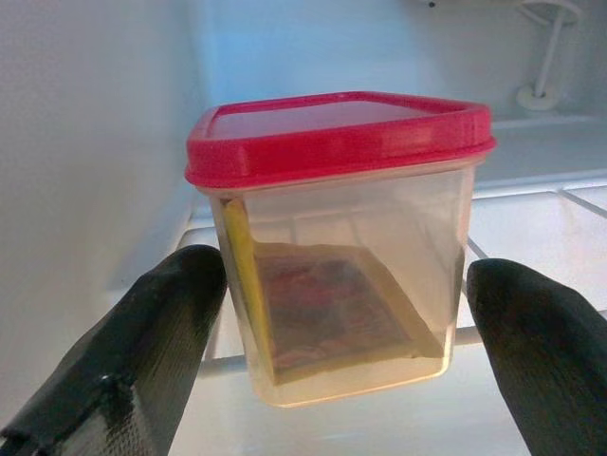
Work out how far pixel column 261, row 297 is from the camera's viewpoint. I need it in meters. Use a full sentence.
Looking through the camera, pixel column 261, row 297 is about 0.089 meters away.
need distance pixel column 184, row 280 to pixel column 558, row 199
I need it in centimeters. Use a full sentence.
The actual distance between pixel column 184, row 280 and pixel column 558, row 199 is close to 20.7 centimeters.
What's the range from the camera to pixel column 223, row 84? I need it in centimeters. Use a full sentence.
In camera coordinates, pixel column 223, row 84 has a depth of 30.4 centimeters.
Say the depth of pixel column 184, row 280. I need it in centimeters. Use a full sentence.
The camera sees pixel column 184, row 280 at a depth of 8.1 centimeters.
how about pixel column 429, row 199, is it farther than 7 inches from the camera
No
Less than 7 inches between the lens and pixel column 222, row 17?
No
